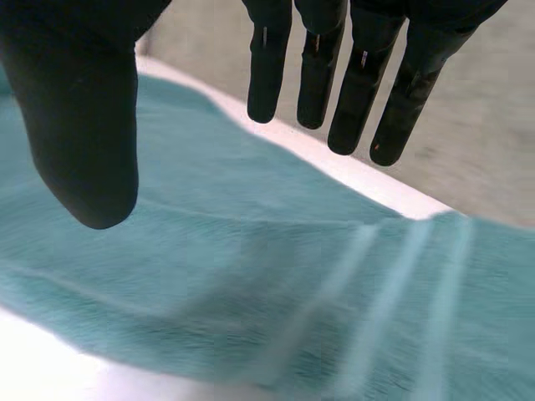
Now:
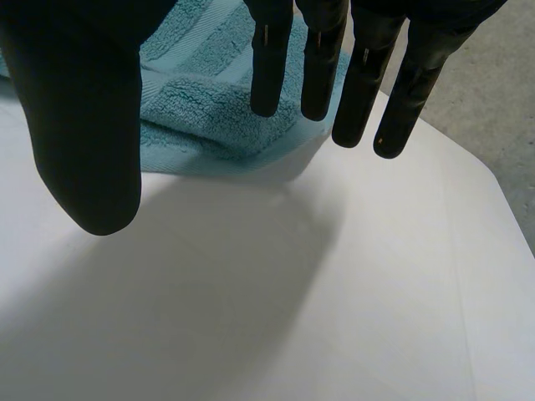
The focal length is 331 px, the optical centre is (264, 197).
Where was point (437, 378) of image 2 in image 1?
out of view
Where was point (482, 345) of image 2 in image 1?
out of view
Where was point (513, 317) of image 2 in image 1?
out of view
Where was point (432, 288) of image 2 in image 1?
out of view
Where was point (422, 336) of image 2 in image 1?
out of view
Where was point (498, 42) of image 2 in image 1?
out of view
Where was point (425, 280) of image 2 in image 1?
out of view
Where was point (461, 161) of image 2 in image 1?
out of view
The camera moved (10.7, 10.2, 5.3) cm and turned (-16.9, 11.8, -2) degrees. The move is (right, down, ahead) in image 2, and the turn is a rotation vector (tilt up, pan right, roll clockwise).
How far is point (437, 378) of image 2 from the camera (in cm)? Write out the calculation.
Match in image 1: out of view, so can't triangulate
Depth by eye ≈ 16.7 cm
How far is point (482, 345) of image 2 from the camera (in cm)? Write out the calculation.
Match in image 1: out of view, so can't triangulate
Depth by eye ≈ 20.5 cm
